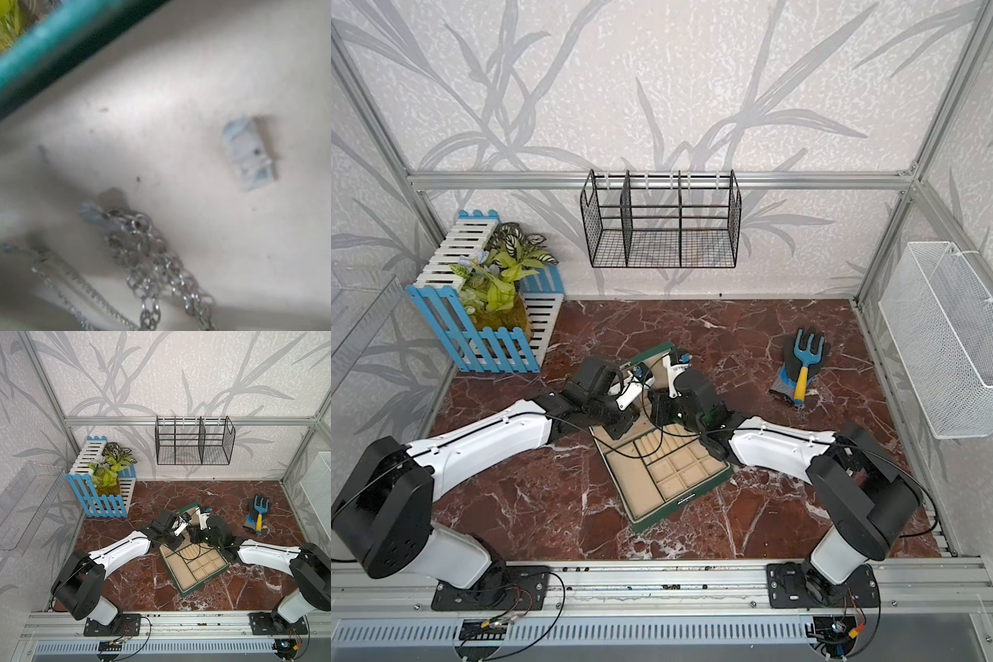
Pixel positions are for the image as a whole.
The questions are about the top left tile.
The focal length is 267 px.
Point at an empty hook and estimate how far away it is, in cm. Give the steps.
Pixel: (250, 155)
Edge pixels: (233, 119), (263, 186)
Apparent span = sqrt((263 - 233)^2 + (186 - 119)^2) = 73 px
Actual span: about 1.7 cm
Depth = focal length * actual span / apparent span = 267 * 1.7 / 73 = 6.2 cm
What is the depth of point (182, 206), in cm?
7.4
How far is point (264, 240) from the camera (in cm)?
7.5
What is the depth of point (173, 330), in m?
0.111
